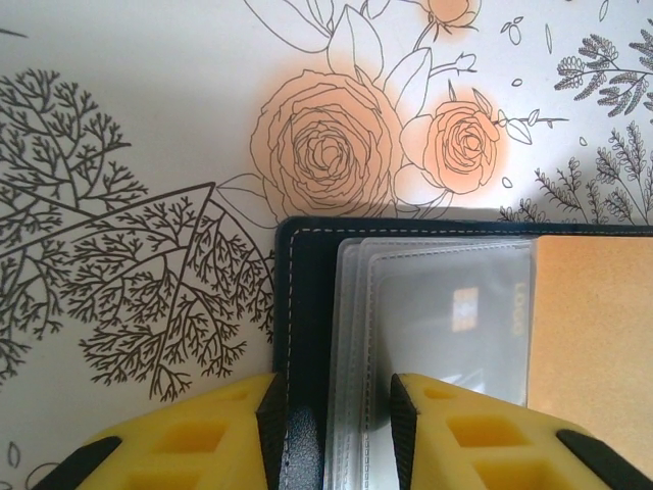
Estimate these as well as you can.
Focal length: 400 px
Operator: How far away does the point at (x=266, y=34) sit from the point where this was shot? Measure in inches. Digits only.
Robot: 3.4
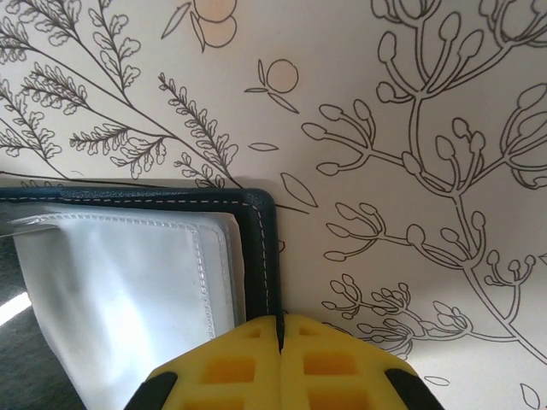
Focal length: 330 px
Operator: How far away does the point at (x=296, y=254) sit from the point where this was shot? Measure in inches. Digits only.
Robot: 3.4
